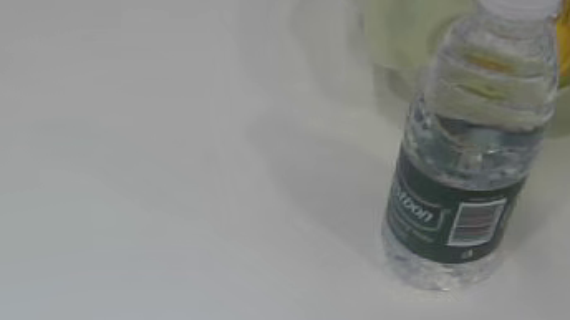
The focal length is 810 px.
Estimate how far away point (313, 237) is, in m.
0.443
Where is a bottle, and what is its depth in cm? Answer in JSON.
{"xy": [481, 111], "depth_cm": 33.0}
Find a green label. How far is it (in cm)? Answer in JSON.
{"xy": [451, 226], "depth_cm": 37.5}
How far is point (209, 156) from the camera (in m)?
0.483
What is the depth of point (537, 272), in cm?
42.5
